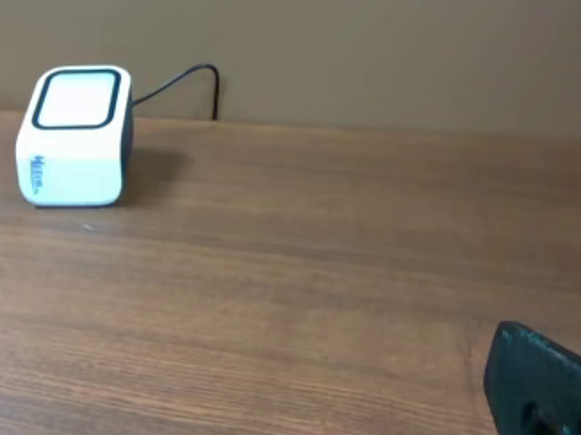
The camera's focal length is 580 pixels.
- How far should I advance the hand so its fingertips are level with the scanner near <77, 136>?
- ~36.8 cm
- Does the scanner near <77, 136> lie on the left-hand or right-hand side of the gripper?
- left
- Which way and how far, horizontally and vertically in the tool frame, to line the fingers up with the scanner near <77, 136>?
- 11.2 cm to the left / 13.1 cm down
